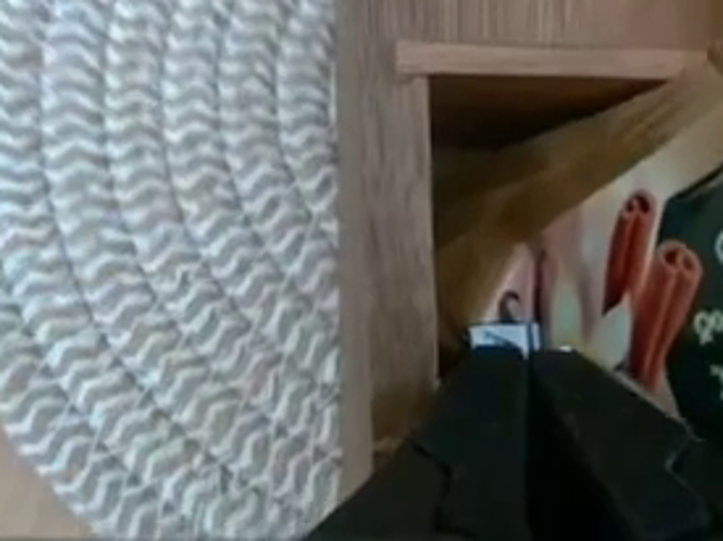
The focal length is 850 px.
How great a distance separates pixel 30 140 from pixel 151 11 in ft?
0.091

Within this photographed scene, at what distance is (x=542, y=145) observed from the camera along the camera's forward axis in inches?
4.29

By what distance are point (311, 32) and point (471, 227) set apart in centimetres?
5.2

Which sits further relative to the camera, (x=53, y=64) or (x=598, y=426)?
(x=53, y=64)

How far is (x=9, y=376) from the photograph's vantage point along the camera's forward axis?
13.7 centimetres

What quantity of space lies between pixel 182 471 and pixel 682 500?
9.1 centimetres

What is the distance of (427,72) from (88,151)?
0.063m

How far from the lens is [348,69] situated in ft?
0.335

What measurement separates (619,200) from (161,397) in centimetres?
7.8

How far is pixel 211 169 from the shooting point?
139mm

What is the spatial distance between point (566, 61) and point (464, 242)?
2.6 cm

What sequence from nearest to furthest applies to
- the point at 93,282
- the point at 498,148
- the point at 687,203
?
the point at 687,203
the point at 498,148
the point at 93,282

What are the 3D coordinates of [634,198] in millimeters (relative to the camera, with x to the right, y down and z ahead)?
(33, -9, 99)

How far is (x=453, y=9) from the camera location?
0.130 metres

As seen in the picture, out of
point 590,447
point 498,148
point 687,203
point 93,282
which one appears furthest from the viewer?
point 93,282

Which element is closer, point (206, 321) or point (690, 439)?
point (690, 439)

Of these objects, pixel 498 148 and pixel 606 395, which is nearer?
pixel 606 395

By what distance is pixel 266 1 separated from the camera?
0.140 metres

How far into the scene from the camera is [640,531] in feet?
0.200

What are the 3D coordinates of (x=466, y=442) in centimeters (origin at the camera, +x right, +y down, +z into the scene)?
(0.9, 1.5, 7.5)

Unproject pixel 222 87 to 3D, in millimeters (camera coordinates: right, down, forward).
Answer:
(-22, -30, 139)

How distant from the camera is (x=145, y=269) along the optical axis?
0.138 metres

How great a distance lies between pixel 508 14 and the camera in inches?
5.14
